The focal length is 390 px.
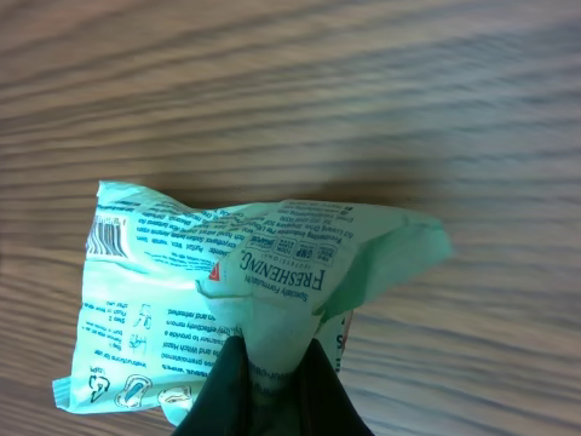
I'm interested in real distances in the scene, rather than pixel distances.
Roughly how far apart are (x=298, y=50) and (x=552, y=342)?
0.14m

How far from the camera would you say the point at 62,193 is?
0.18 m

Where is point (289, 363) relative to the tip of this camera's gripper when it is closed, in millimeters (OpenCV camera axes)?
(1, -6, -17)

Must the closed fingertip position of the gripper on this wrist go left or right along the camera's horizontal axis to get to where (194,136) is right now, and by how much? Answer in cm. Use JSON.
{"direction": "left", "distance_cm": 4.0}

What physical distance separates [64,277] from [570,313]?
0.699ft

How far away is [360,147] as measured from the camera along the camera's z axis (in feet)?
0.49

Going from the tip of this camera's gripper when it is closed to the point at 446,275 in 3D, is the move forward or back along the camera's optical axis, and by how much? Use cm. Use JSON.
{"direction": "forward", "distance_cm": 5.0}

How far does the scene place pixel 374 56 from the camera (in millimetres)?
146

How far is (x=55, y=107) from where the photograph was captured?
0.600ft

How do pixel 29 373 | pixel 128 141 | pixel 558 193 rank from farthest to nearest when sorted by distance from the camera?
pixel 29 373 > pixel 128 141 > pixel 558 193

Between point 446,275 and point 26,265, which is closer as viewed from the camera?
point 446,275

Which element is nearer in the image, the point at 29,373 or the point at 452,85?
the point at 452,85

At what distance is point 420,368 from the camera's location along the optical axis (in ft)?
0.49

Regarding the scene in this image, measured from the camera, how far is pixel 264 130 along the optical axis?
0.16 meters

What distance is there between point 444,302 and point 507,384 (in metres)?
0.04

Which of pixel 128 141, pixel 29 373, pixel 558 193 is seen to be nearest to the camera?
pixel 558 193

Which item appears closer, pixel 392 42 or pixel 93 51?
pixel 392 42

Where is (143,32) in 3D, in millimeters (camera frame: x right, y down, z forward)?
(-64, -81, 169)

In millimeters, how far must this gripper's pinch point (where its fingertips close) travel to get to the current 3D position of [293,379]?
16

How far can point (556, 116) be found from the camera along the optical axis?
13.3cm

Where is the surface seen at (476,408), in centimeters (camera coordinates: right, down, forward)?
(6.9, 7.1, 14.6)

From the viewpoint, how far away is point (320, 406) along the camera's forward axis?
63 mm

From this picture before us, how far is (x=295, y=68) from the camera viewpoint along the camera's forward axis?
0.15m

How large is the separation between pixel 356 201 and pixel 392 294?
3.8cm

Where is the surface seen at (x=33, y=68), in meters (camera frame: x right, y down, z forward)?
(-0.123, -0.072, 0.185)

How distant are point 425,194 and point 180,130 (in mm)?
103
